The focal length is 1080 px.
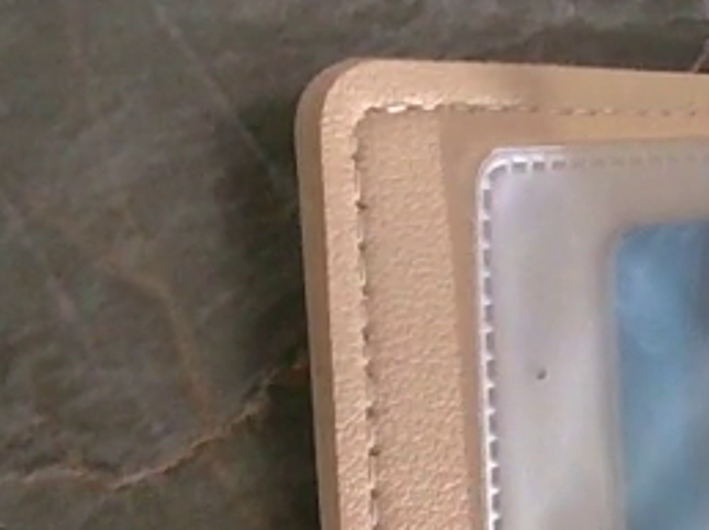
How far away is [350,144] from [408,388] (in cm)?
1.8

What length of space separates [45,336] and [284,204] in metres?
0.020

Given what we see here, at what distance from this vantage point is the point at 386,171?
0.080 metres

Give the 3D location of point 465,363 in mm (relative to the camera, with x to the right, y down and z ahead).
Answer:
(9, 8, 83)

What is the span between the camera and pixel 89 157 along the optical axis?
3.09 inches

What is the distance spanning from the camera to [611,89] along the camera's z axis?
0.089 meters

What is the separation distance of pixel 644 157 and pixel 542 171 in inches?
0.42

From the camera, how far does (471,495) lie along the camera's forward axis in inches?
3.29

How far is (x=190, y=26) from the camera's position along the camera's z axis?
3.22 inches

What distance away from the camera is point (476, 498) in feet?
0.275

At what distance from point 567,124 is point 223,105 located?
27mm

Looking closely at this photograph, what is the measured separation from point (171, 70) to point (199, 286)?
15 millimetres

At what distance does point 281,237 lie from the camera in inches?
3.32

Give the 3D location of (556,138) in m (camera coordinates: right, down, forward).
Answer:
(0.016, -0.010, 0.087)

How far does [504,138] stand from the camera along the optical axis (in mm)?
85

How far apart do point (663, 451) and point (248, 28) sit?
4.9 cm

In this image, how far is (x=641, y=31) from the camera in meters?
0.100

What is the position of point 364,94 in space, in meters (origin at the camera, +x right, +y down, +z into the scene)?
(0.001, -0.012, 0.080)
